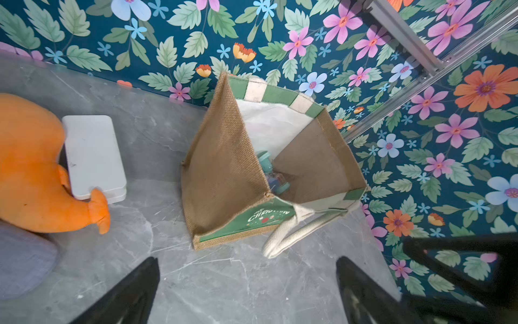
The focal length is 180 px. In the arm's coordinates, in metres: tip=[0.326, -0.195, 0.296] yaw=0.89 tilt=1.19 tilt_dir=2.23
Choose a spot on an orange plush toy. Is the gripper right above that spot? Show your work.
Orange plush toy: at (38, 206)
Where the gripper would land: (163, 298)
Offset right in the image: about -0.183 m
Offset up in the image: about 0.082 m
Image right, in the arm's axes = (cos(yaw), sin(yaw)) = (cos(0.89), sin(0.89)) = (0.629, 0.777)
Image up, in the arm's axes = (-sin(yaw), cos(yaw)) = (-0.777, 0.629)
Move = offset right * image right + offset up * image up = -0.183 * (0.629, 0.777) + 0.082 * (-0.777, 0.629) = (-0.179, -0.091) m
Goal = tip + move = (0.326, -0.195) + (-0.179, -0.091) = (0.147, -0.286) m
Length of the move = sqrt((-0.179)^2 + (-0.091)^2) = 0.201 m
Lined up (within 0.02 m)? 0.201 >= 0.02, so no
